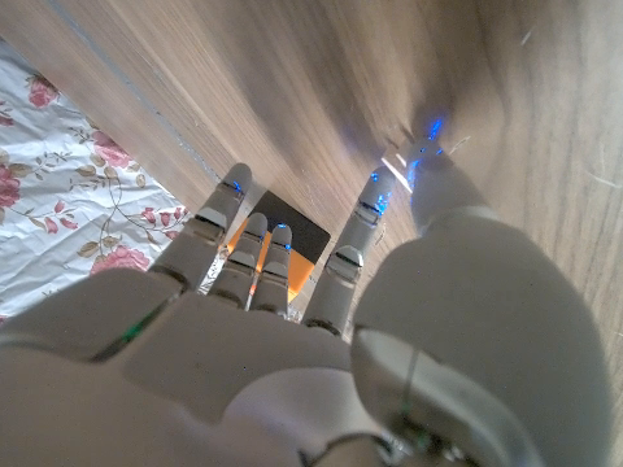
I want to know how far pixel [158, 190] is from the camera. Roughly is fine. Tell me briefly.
I'd estimate 21 inches.
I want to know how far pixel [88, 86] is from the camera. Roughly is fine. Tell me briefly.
I'd estimate 14 inches.
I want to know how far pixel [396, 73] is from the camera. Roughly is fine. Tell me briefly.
I'd estimate 5 inches.
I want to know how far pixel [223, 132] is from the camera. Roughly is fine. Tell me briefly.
I'd estimate 10 inches.
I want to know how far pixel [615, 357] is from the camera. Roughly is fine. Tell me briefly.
I'd estimate 7 inches.
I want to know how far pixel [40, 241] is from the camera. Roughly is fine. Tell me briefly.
I'd estimate 18 inches.
